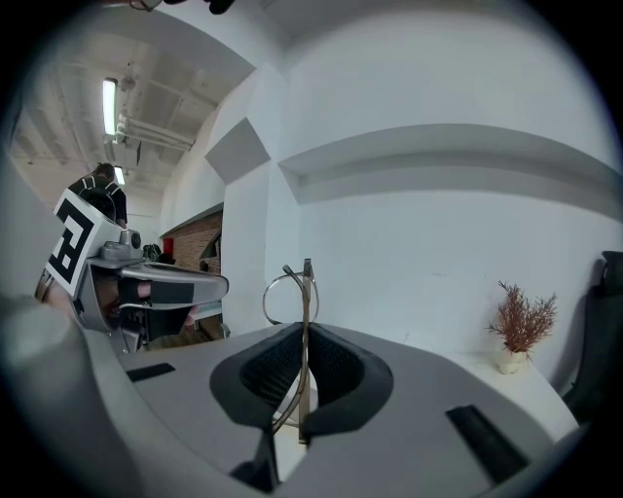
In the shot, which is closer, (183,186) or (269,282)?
(269,282)

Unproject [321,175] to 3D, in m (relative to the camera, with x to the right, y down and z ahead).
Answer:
(0.051, -0.336, 0.627)

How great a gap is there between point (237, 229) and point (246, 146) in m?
0.38

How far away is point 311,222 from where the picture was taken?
0.66 metres

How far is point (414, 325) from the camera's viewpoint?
41.9 centimetres

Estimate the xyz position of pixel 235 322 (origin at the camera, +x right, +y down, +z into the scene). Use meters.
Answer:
(-0.391, 0.381, 0.670)

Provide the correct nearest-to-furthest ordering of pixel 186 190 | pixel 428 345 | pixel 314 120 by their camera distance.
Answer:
1. pixel 428 345
2. pixel 314 120
3. pixel 186 190

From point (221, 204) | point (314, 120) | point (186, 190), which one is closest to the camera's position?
point (314, 120)

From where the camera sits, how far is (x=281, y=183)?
60.1 centimetres

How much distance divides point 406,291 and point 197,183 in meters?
1.92

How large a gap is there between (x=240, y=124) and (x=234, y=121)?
75mm

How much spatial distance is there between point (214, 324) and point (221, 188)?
1317 millimetres

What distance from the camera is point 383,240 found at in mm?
493

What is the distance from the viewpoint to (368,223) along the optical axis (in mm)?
521

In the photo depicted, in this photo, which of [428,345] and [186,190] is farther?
[186,190]

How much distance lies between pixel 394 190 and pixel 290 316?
2.278 feet

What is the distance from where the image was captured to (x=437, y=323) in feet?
1.23

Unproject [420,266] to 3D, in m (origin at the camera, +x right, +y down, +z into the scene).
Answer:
(0.366, 0.056, 0.424)

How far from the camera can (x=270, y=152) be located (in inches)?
21.10

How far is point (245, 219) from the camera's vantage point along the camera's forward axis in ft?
2.03

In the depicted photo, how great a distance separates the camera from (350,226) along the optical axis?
0.56 meters

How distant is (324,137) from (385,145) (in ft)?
0.70
